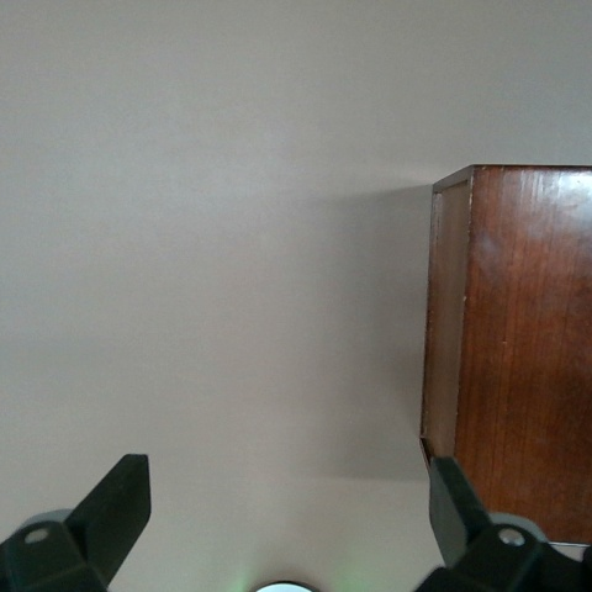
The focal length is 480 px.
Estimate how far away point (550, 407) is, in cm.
42.4
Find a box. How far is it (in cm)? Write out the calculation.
Position in the image: (575, 358)
Edges: (564, 541), (569, 168)
Apparent span = √((569 − 564)² + (541 − 168)²) = 373 px
Actual span ≈ 33.8 cm
Depth = focal length × actual span ÷ apparent span = 480 × 33.8 ÷ 373 = 43.5 cm
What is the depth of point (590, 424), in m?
0.424
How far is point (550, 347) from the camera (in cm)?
41.6
